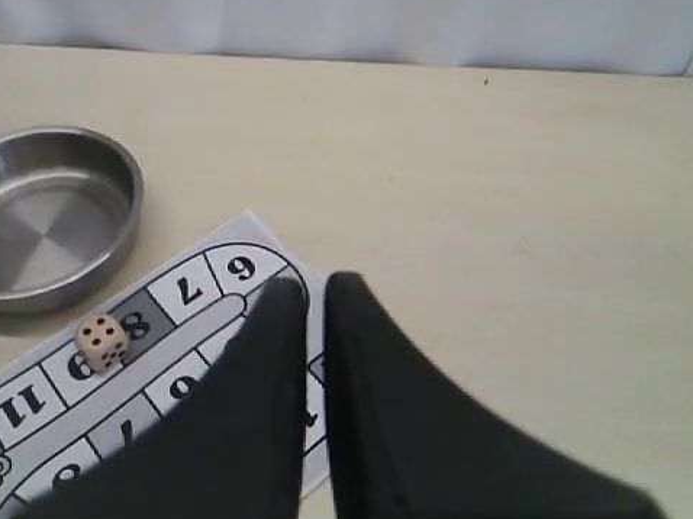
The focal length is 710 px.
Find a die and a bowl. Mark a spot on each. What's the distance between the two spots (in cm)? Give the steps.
Die: at (102, 338), depth ≈ 50.5 cm
Bowl: at (23, 225), depth ≈ 61.3 cm
Difference in the image plane ≈ 11.8 cm
Depth difference = 61.3 - 50.5 = 10.8 cm
Distance = √(difference in the image plane² + depth difference²) = √(11.8² + 10.8²) = 16.0 cm
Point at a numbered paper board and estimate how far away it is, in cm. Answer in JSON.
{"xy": [41, 421], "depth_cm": 49.6}
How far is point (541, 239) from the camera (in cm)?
59.1
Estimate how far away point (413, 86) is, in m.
0.73
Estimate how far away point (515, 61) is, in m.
0.74
